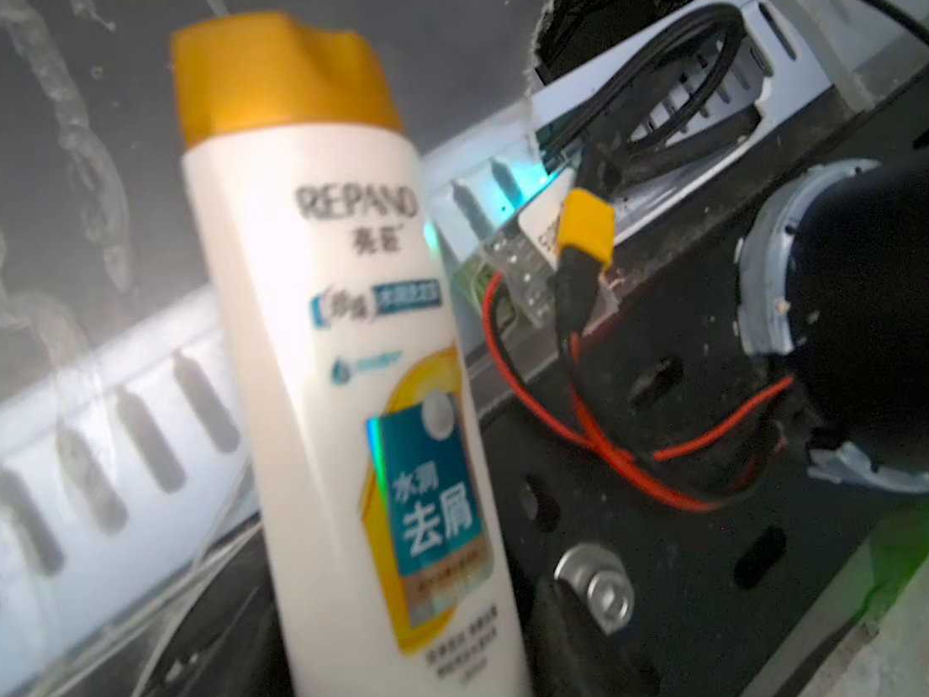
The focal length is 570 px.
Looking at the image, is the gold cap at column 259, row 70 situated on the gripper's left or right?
left
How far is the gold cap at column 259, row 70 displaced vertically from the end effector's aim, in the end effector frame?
up 7.9 cm
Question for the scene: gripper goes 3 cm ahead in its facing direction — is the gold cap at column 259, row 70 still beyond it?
no
